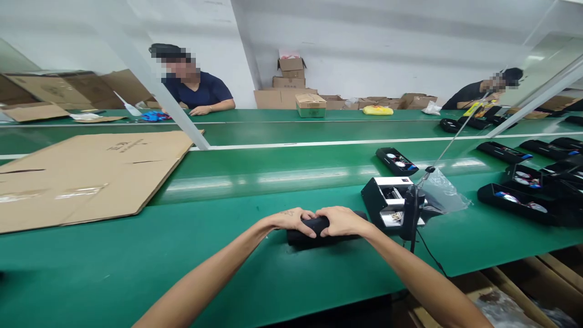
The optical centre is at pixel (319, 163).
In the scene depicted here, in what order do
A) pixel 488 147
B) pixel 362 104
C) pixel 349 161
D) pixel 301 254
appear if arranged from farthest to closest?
pixel 362 104, pixel 488 147, pixel 349 161, pixel 301 254

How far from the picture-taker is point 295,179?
626mm

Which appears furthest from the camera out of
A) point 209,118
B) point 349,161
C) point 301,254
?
point 209,118

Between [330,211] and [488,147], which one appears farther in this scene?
[488,147]

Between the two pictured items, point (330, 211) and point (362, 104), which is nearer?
point (330, 211)

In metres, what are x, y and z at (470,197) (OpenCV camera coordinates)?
(0.650, 0.193, 0.618)

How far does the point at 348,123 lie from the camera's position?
1.21 meters

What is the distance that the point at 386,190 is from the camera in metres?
0.49

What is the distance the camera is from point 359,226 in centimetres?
31.2

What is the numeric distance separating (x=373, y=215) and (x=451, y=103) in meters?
2.48

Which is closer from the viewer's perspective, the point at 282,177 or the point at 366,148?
the point at 282,177

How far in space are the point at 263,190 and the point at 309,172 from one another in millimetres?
217

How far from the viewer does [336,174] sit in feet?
2.18

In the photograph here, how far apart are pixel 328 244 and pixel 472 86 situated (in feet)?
9.11

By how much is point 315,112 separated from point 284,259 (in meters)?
1.19

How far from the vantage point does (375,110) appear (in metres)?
1.36

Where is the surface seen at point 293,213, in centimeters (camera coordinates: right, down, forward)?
(-7.1, 17.4, 37.4)

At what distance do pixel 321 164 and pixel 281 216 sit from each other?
41.5cm

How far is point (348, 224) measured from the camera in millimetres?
316

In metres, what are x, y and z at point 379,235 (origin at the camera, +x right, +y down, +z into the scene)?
(0.124, 0.201, 0.301)

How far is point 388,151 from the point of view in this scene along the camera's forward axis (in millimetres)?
814

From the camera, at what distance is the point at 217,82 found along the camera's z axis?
120.5 centimetres

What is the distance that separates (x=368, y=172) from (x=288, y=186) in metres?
0.39
